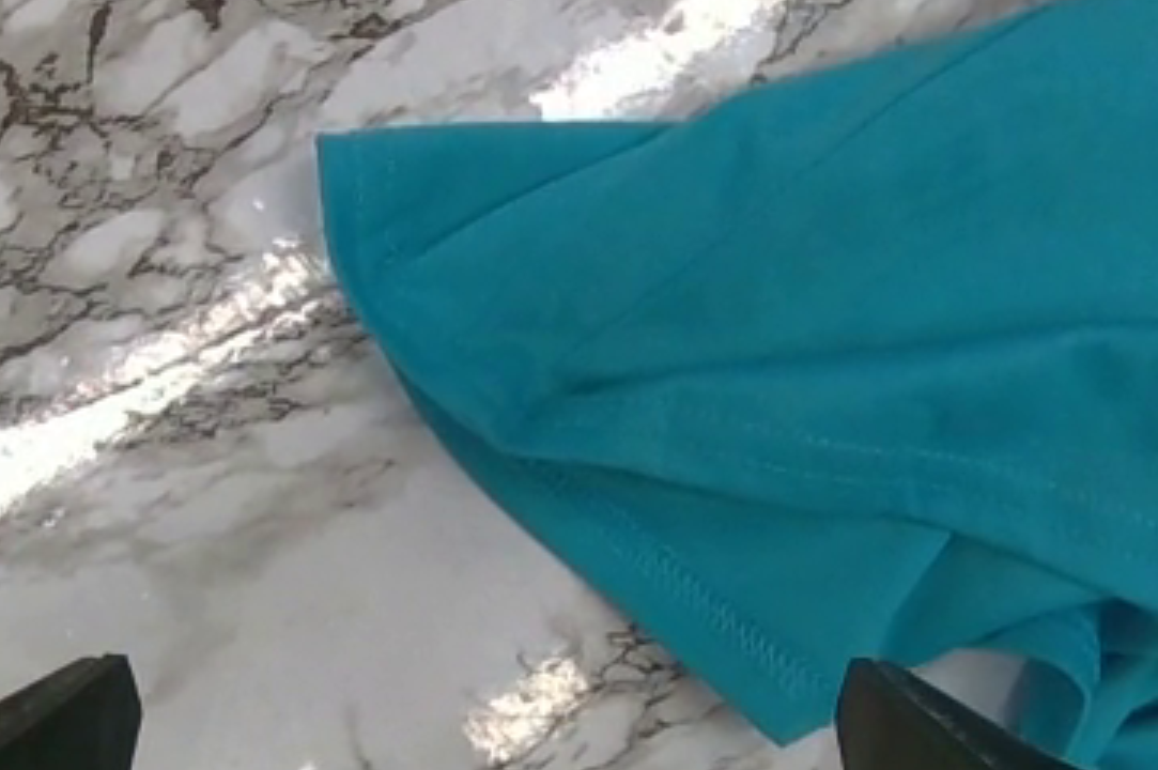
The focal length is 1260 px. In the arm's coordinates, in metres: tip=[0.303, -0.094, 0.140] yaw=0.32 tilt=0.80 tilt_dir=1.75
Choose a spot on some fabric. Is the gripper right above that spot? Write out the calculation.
Fabric: pixel (1095, 335)
Spot straight below the gripper: (427, 565)
Error right in the image ≈ 0.134 m
Error up in the image ≈ 0.048 m
Image right, in the arm's axes = (cos(yaw), sin(yaw)) = (cos(0.32), sin(0.32)) = (0.949, 0.315)
Image up, in the arm's axes = (-sin(yaw), cos(yaw)) = (-0.315, 0.949)
Move = error right × image right + error up × image up = 0.134 × (0.949, 0.315) + 0.048 × (-0.315, 0.949) = (0.112, 0.088) m
New position = tip + move = (0.303, -0.094) + (0.112, 0.088) = (0.415, -0.006) m
Length of the move = √(0.112² + 0.088²) = 0.142 m
Lined up (within 0.02 m)? 0.142 ≥ 0.02, so no
